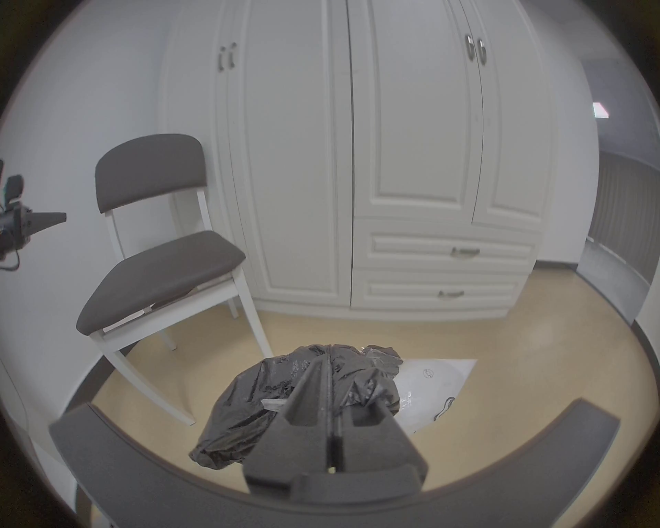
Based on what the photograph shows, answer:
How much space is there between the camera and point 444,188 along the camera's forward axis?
45.6 cm

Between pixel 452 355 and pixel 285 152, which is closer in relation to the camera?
pixel 285 152

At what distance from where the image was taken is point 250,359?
22.75 inches

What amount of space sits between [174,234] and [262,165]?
0.733 m

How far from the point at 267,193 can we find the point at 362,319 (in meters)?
0.620

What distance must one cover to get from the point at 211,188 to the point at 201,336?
2.059ft

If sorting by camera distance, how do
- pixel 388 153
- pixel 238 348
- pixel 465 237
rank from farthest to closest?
pixel 238 348, pixel 465 237, pixel 388 153

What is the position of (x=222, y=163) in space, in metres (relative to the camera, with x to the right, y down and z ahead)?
(-0.370, -0.348, 0.505)

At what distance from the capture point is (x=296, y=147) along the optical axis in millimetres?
463

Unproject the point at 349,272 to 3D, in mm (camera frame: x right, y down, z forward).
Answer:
(69, 29, 640)

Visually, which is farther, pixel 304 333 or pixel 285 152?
pixel 304 333

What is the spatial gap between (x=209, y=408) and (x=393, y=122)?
1.009 m

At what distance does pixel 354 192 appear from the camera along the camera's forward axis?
505mm

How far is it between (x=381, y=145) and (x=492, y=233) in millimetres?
482

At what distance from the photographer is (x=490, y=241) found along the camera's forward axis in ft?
1.627

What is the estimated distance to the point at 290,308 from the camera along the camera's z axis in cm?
78.5

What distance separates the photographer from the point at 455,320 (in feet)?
2.254

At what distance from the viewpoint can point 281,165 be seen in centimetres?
49.4

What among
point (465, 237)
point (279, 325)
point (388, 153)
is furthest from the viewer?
point (279, 325)

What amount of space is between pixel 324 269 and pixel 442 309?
0.525 meters

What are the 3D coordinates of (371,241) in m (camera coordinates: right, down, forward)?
(0.133, -0.076, 0.571)

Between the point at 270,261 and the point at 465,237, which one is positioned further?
the point at 270,261

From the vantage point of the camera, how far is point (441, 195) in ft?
1.532
